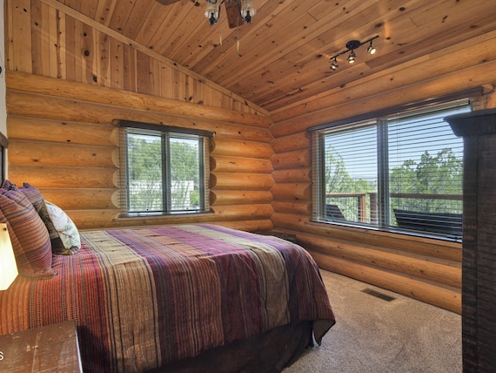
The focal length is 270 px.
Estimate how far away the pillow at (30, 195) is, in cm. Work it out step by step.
Edges: (22, 183), (44, 208)
Real size ≈ 22.5 cm
Size in pixels = √((44 - 22)² + (208 - 183)²) = 33 px
Depth = focal length × real size / size in pixels = 270 × 22.5 / 33 = 184.1 cm
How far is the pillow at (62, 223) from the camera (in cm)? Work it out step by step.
Edges: (44, 199), (64, 254)
Real size ≈ 38.0 cm
Size in pixels = √((64 - 44)² + (254 - 199)²) = 59 px
Depth = focal length × real size / size in pixels = 270 × 38.0 / 59 = 173.9 cm
